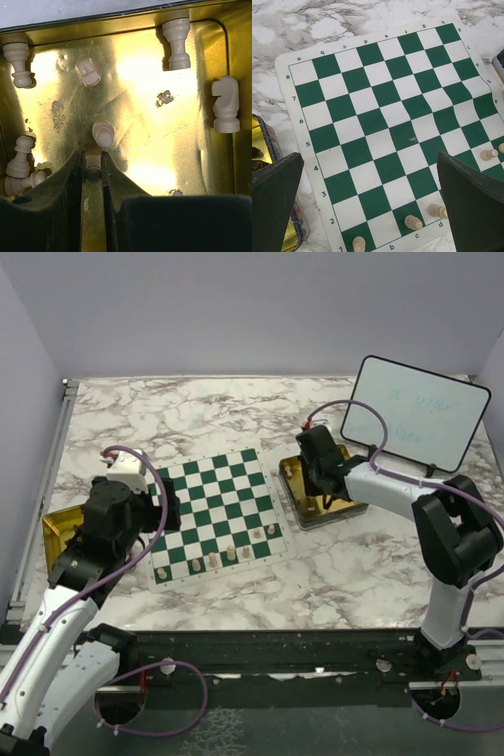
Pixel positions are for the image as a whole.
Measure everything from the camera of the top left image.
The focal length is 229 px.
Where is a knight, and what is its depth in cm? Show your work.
Location: (227, 103)
Endpoints: (224, 76), (226, 133)
Span in the image = √((226 − 224)² + (133 − 76)²) = 57 px
Physical span ≈ 3.8 cm
Depth = focal length × physical span ÷ span in the image = 229 × 3.8 ÷ 57 = 15.3 cm
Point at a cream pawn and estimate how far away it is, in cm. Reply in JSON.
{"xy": [103, 136], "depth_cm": 14.1}
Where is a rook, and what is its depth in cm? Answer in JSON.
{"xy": [177, 41], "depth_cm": 14.6}
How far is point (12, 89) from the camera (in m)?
0.159
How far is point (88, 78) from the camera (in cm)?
12.5
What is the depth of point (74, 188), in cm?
9.2
